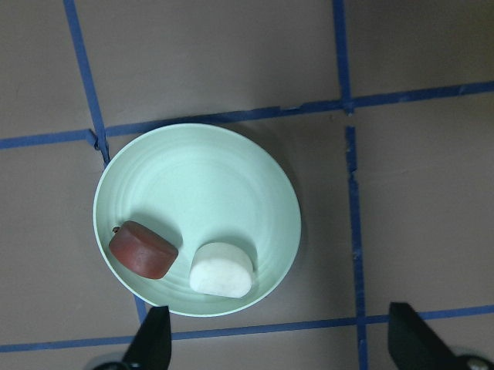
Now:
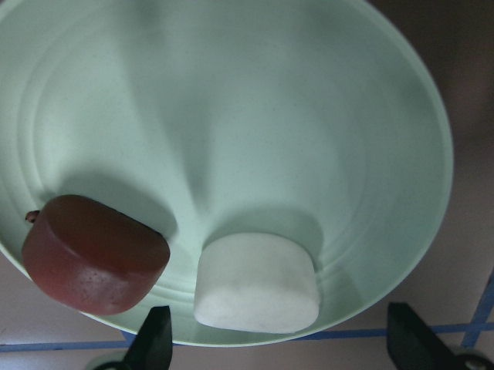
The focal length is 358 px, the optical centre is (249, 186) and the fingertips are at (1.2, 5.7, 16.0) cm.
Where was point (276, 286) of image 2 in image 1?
[228, 260]
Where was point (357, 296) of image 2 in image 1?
[275, 279]
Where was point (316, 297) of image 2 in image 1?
[250, 274]
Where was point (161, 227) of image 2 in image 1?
[175, 242]
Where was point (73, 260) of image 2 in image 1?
[136, 243]
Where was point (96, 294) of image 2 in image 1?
[144, 261]
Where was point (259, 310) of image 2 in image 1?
[220, 274]
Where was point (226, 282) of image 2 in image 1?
[205, 258]
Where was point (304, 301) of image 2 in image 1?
[243, 271]
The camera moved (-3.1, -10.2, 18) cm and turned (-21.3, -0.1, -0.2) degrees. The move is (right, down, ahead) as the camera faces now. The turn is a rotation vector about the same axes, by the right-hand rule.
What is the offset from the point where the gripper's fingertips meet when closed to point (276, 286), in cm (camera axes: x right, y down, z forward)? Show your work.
Match in image 1: (228, 260)
Lens distortion: small
Corrected for the turn = (228, 260) rotated by (21.3, 0.1, 0.2) degrees = (229, 125)
Disparity in y = 125 - 286 = -161 px
Pixels from centre = 125 - 186 = -61 px
Depth = (focal length × move down - pixels from centre × move ahead) / disparity = (358 × (-10.2) - (-61) × 18) / (-161) = (-3651.6 - (-1098)) / (-161) = -2553.6 / (-161) = 15.9 cm
Right of the camera = (x - centre x) × depth / focal length = (276 - 249) × 15.9 / 358 = 1.2 cm
Down from the camera = (y - centre y) × depth / focal length = (286 - 186) × 15.9 / 358 = 4.4 cm
From the fingertips = (right, down, depth) - fingertips = (1.2, 4.4, 15.9) - (1.2, 5.7, 16.0) = (0.0, -1.3, -0.1) cm
Between the fingers? maybe
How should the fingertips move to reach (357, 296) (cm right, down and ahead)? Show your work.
Match in image 1: (275, 279)
Lens distortion: small
Corrected for the turn = (275, 279) rotated by (21.3, 0.1, 0.2) degrees = (275, 144)
Disparity in y = 144 - 296 = -152 px
Pixels from centre = 144 - 186 = -42 px
Depth = (focal length × move down - pixels from centre × move ahead) / disparity = (358 × (-10.2) - (-42) × 18) / (-152) = (-3651.6 - (-756)) / (-152) = -2895.6 / (-152) = 19.1 cm
Right of the camera = (x - centre x) × depth / focal length = (357 - 249) × 19.1 / 358 = 5.8 cm
Down from the camera = (y - centre y) × depth / focal length = (296 - 186) × 19.1 / 358 = 5.9 cm
From the fingertips = (right, down, depth) - fingertips = (5.8, 5.9, 19.1) - (1.2, 5.7, 16.0) = (4.6, 0.2, 3.1) cm
Between the fingers? no
